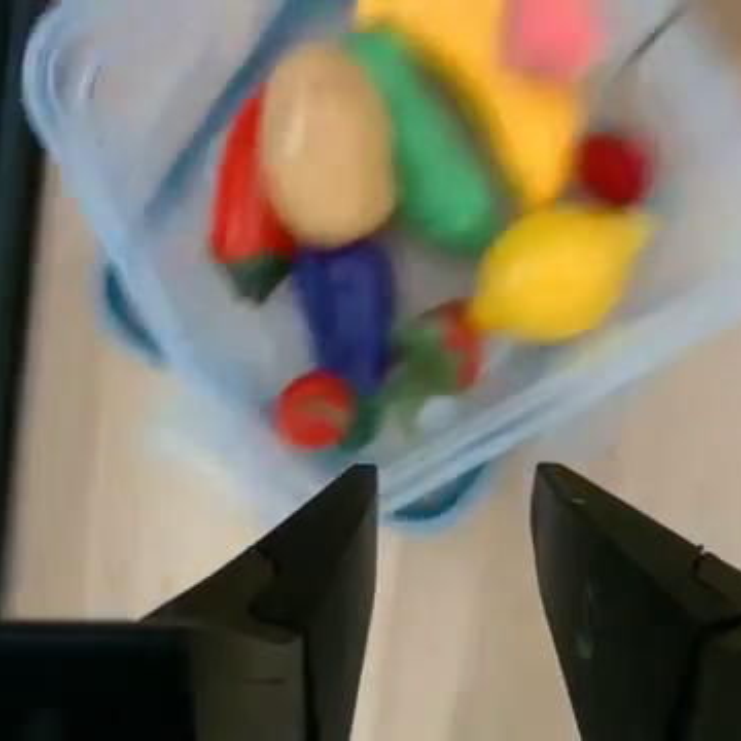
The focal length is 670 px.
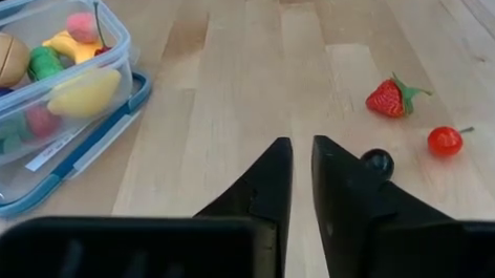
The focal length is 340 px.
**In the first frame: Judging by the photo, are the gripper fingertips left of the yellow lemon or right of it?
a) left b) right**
a)

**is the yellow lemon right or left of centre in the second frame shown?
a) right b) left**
b)

